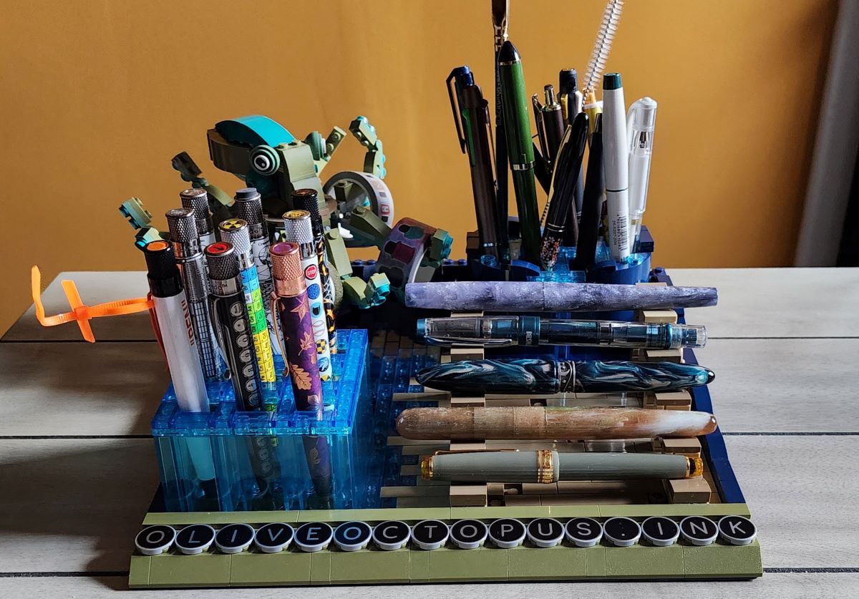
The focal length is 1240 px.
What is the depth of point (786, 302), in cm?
72.5
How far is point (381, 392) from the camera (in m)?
0.62
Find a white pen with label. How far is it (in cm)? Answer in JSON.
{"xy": [180, 350], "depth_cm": 53.4}
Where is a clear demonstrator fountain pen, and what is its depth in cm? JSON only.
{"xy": [557, 331], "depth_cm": 59.7}
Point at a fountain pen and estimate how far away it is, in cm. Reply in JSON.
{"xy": [559, 376], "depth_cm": 57.7}
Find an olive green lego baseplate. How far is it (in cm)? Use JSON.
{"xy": [447, 555], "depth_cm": 51.5}
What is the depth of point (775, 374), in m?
0.65
